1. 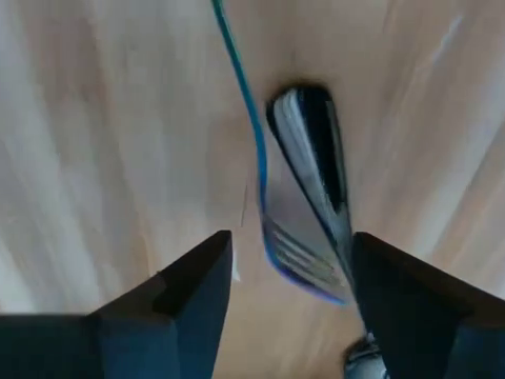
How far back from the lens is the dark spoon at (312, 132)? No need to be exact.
around 0.10 m
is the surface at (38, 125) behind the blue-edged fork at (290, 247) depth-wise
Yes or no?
no
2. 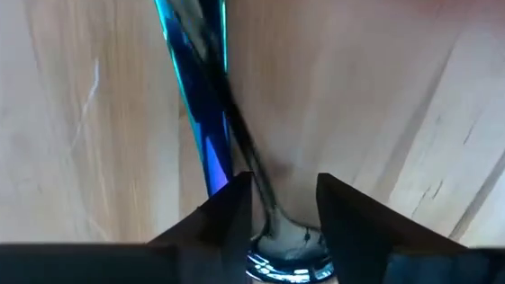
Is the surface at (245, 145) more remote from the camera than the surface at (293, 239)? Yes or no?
no
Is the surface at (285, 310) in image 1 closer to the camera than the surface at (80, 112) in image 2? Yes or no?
no
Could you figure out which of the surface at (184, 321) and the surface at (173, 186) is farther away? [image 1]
the surface at (173, 186)
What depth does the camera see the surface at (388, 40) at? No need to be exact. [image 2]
around 0.09 m
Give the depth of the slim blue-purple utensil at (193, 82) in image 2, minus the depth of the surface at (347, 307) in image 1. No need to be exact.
-0.06 m
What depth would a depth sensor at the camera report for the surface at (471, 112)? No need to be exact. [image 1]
around 0.10 m
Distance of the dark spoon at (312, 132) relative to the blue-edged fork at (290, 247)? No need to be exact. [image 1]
around 0.05 m
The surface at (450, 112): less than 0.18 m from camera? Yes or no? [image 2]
yes
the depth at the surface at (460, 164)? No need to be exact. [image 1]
around 0.11 m
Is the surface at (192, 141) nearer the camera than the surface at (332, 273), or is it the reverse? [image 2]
the surface at (192, 141)
